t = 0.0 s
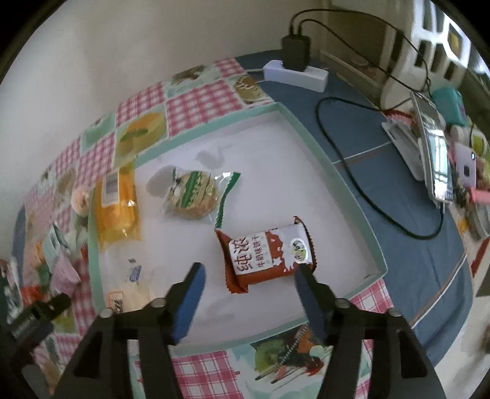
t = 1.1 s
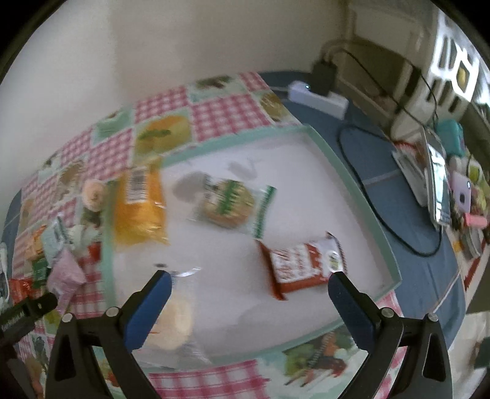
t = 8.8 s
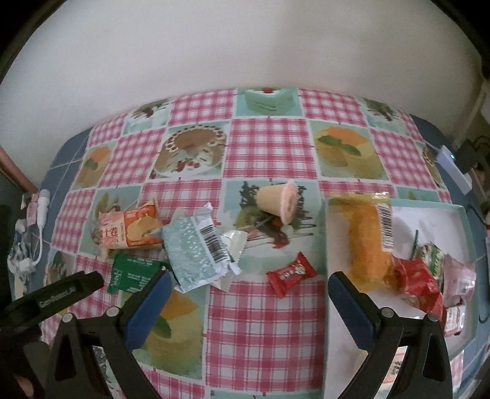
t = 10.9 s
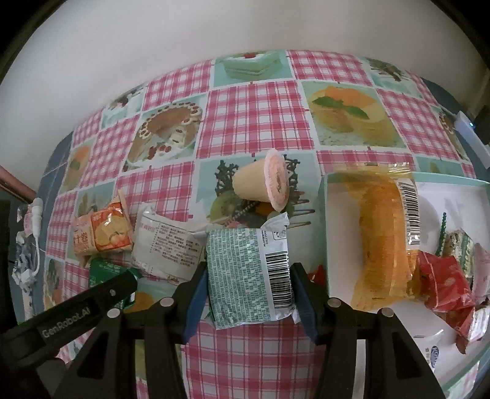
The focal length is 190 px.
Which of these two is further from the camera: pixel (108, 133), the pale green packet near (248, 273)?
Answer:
pixel (108, 133)
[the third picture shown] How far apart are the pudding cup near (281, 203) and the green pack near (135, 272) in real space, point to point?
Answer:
169 mm
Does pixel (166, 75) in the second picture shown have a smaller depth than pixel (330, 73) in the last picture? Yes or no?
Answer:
no
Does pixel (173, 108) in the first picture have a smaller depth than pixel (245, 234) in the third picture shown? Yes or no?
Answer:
no
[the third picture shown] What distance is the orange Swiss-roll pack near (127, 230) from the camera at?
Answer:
184 mm
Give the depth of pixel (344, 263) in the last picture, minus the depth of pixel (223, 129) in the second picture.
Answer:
-152 mm
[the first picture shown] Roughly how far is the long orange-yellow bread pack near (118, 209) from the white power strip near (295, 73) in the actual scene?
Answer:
339 mm
